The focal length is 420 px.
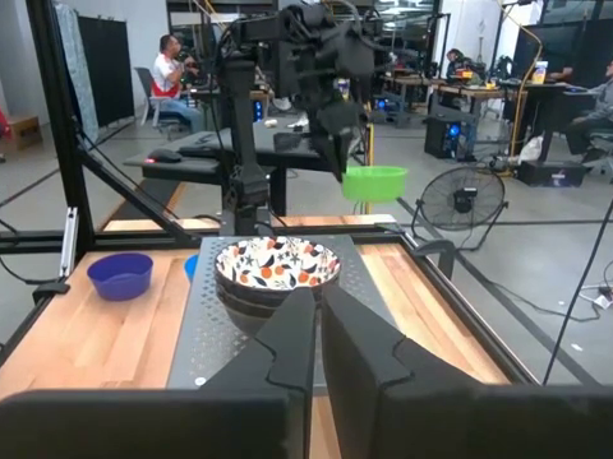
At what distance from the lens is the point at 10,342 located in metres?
0.61

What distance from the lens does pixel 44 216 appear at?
3.08 m

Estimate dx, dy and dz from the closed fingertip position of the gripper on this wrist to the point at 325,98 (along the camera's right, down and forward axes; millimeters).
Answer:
(25, -221, 534)

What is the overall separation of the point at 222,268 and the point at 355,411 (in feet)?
1.11

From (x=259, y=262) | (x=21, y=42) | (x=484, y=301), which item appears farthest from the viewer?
(x=21, y=42)

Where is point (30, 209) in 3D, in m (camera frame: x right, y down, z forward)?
(-2.236, -0.161, 3.181)

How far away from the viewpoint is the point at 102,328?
0.66 m

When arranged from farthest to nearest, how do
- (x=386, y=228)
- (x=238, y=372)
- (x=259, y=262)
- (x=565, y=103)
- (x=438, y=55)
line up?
(x=438, y=55), (x=565, y=103), (x=386, y=228), (x=259, y=262), (x=238, y=372)

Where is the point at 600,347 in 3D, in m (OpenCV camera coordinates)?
(1.399, 0.564, 2.051)

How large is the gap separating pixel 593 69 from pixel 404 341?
6.00 m

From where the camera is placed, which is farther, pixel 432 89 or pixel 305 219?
pixel 432 89

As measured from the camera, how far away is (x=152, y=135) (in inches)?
196.67

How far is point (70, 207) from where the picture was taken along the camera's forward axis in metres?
0.84

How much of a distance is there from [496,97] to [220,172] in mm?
4400

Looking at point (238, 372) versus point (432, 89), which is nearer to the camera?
point (238, 372)

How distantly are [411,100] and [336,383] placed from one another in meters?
6.81

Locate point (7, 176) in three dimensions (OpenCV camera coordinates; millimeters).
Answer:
(-3009, -534, 3932)

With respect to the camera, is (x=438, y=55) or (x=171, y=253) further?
(x=438, y=55)

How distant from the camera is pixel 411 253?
0.94 meters

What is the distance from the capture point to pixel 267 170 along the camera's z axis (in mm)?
1343

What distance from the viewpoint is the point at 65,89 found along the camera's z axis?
76.2cm

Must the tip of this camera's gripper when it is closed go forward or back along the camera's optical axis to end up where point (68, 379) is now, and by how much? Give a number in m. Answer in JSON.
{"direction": "forward", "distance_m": 0.440}

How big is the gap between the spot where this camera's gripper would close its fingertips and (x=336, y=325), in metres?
0.03

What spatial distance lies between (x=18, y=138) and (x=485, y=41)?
236.67 inches

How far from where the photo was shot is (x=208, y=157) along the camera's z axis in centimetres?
141.2

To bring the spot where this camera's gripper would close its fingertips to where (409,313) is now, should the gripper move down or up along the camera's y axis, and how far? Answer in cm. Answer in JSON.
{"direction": "down", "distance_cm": 12.8}

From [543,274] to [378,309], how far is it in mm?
2617
